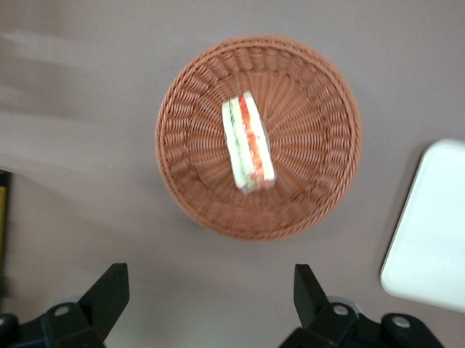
**Is a right pan the correct fix for the wide reddish-brown basket at pixel 312,109 being off-centre?
A) no B) yes**
B

**After spinning the image half a turn, is the wide reddish-brown basket at pixel 312,109 on the left-hand side?
A) yes B) no**
A

